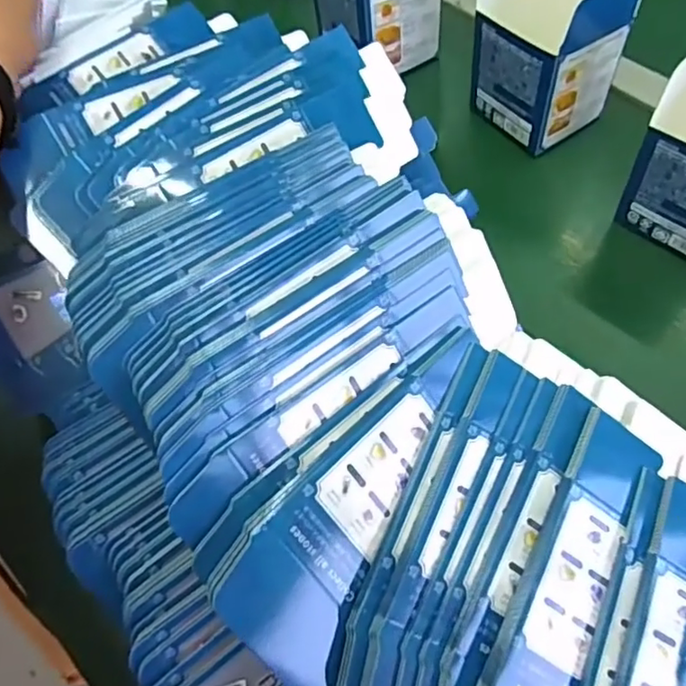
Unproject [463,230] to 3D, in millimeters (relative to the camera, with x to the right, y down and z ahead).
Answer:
(63, -58, 297)

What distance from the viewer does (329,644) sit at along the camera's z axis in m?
0.253

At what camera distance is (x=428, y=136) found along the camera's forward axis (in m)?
0.412

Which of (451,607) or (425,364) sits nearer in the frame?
(451,607)

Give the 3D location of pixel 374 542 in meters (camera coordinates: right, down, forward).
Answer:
(0.015, 0.086, 0.263)

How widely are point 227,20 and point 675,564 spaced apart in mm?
454

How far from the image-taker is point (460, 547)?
0.256 meters

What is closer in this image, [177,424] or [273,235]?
[177,424]

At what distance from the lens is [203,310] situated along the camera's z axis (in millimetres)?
280

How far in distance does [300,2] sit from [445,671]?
610mm

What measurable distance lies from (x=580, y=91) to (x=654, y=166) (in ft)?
0.353

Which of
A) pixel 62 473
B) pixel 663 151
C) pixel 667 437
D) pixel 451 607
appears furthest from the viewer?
pixel 663 151

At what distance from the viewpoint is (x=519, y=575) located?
0.825ft

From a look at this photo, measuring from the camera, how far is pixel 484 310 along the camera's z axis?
0.968 ft

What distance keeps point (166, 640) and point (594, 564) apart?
0.624 feet

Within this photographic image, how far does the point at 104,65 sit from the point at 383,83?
19.6cm

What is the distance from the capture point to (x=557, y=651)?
239mm

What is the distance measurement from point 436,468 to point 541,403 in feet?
0.197

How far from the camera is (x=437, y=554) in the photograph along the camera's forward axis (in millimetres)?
256

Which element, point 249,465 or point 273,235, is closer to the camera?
point 249,465

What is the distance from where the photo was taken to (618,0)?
397mm

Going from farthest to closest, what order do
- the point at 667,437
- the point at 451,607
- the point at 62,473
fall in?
the point at 62,473, the point at 667,437, the point at 451,607

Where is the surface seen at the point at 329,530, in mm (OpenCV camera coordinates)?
(-4, 79, 257)
